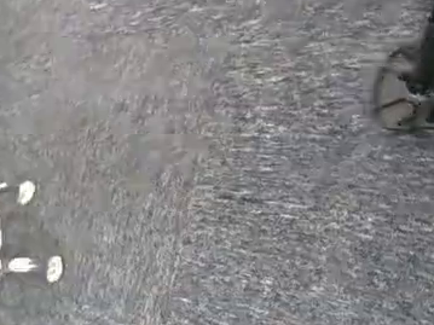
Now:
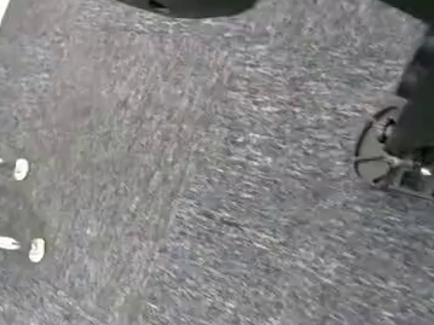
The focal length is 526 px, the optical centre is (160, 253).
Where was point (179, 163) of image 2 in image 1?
[189, 152]
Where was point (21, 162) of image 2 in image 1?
[25, 185]
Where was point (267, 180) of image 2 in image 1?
[284, 149]
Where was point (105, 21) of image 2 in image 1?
[90, 31]
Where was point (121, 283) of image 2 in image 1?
[148, 284]
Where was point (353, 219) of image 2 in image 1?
[383, 168]
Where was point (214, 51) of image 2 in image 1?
[206, 35]
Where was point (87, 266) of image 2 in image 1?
[109, 274]
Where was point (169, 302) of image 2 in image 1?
[202, 293]
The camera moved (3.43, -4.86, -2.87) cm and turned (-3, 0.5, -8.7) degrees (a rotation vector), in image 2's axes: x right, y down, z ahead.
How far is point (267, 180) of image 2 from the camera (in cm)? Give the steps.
Same point in image 1: (284, 149)
Lens distortion: small
Without the rotation = (284, 149) rotated by (3, -0.5, 8.7) degrees = (297, 140)
Parallax in y = 140 - 180 = -40 px
Pixels from centre = 140 - 253 = -113 px
Depth = (focal length · move down - pixels from centre · move ahead) / parallax = (526 · (-4.86) - (-113) · (-2.87)) / (-40) = (-2556.36 - 324.31) / (-40) = -2880.67 / (-40) = 72.0 cm
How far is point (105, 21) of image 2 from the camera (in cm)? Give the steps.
Same point in image 1: (90, 31)
Lens distortion: small
Without the rotation = (90, 31) rotated by (3, -0.5, 8.7) degrees = (121, -11)
Parallax in y = -11 - 21 = -32 px
Pixels from centre = -11 - 253 = -264 px
Depth = (focal length · move down - pixels from centre · move ahead) / parallax = (526 · (-4.86) - (-264) · (-2.87)) / (-32) = (-2556.36 - 757.68) / (-32) = -3314.04 / (-32) = 103.6 cm
